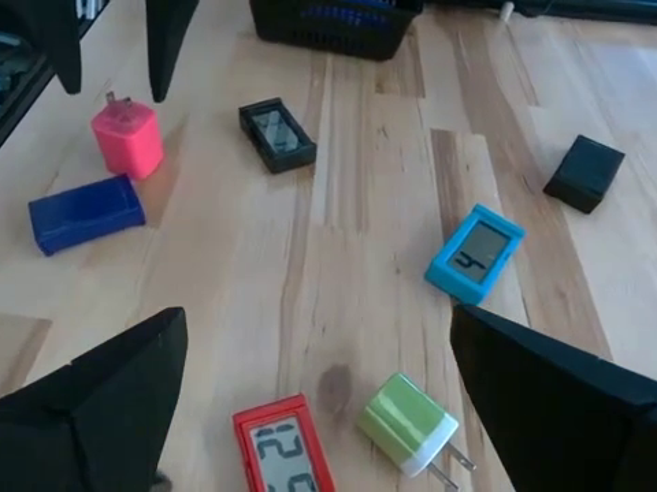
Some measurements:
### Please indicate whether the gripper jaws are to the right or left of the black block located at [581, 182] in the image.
left

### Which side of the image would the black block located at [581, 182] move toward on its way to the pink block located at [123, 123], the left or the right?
left

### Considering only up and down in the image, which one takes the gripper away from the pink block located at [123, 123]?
down

